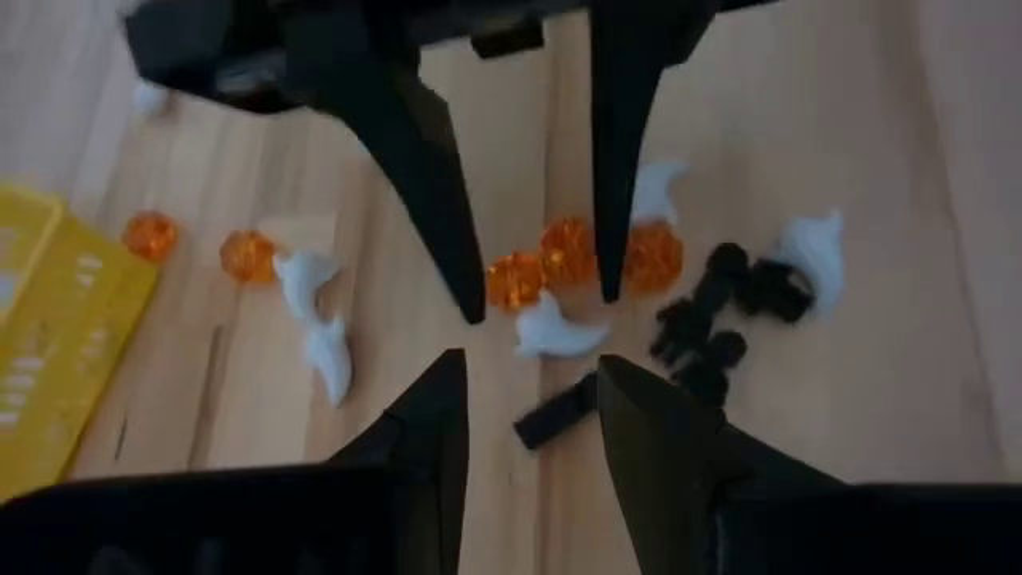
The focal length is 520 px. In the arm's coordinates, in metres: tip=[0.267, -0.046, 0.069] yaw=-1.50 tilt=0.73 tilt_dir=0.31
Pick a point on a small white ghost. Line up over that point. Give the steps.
Small white ghost: at (551, 336)
Going straight down, the gripper lands at: (588, 417)
Offset right in the picture ≈ -0.011 m
Offset up in the picture ≈ 0.028 m
Picture right, in the arm's axes = (cos(yaw), sin(yaw)) = (cos(-1.50), sin(-1.50)) = (0.071, -0.997)
Picture up, in the arm's axes = (-sin(yaw), cos(yaw)) = (0.997, 0.071)
Move = offset right × picture right + offset up × picture up = -0.011 × (0.071, -0.997) + 0.028 × (0.997, 0.071) = (0.027, 0.013) m
Target = tip + move = (0.267, -0.046) + (0.027, 0.013) = (0.294, -0.033) m
Distance to move = √(0.027² + 0.013²) = 0.030 m
Lined up before moving (within 0.02 m)? 0.030 ≥ 0.02, so no
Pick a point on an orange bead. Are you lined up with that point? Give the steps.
Orange bead: at (246, 249)
Going straight down, the gripper lands at: (588, 417)
Offset right in the picture ≈ -0.139 m
Offset up in the picture ≈ 0.073 m
Picture right, in the arm's axes = (cos(yaw), sin(yaw)) = (cos(-1.50), sin(-1.50)) = (0.071, -0.997)
Picture up, in the arm's axes = (-sin(yaw), cos(yaw)) = (0.997, 0.071)
Move = offset right × picture right + offset up × picture up = -0.139 × (0.071, -0.997) + 0.073 × (0.997, 0.071) = (0.063, 0.144) m
Target = tip + move = (0.267, -0.046) + (0.063, 0.144) = (0.330, 0.098) m
Distance to move = √(0.063² + 0.144²) = 0.157 m
Lined up (within 0.02 m)? 0.157 ≥ 0.02, so no
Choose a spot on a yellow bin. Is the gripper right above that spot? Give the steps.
Yellow bin: at (75, 281)
Going straight down, the gripper lands at: (588, 417)
Offset right in the picture ≈ -0.195 m
Offset up in the picture ≈ 0.054 m
Picture right, in the arm's axes = (cos(yaw), sin(yaw)) = (cos(-1.50), sin(-1.50)) = (0.071, -0.997)
Picture up, in the arm's axes = (-sin(yaw), cos(yaw)) = (0.997, 0.071)
Move = offset right × picture right + offset up × picture up = -0.195 × (0.071, -0.997) + 0.054 × (0.997, 0.071) = (0.040, 0.198) m
Target = tip + move = (0.267, -0.046) + (0.040, 0.198) = (0.307, 0.152) m
Distance to move = √(0.040² + 0.198²) = 0.202 m
Lined up (within 0.02 m)? 0.202 ≥ 0.02, so no
